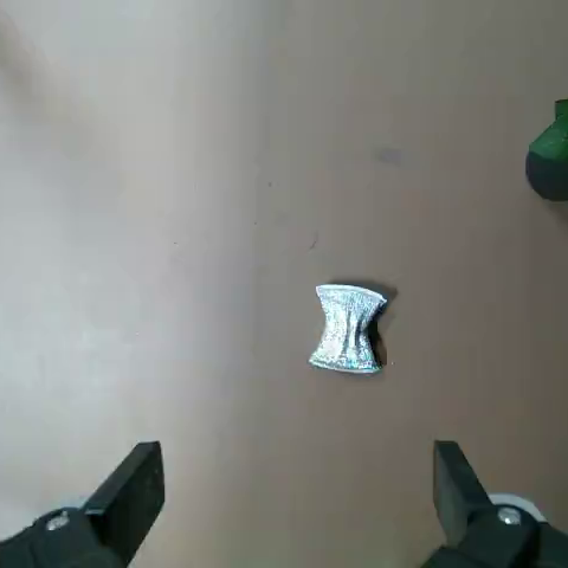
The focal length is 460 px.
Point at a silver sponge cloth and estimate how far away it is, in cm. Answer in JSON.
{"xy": [350, 307], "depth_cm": 61.7}
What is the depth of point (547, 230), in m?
0.61
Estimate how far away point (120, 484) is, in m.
0.11
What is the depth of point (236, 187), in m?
0.63
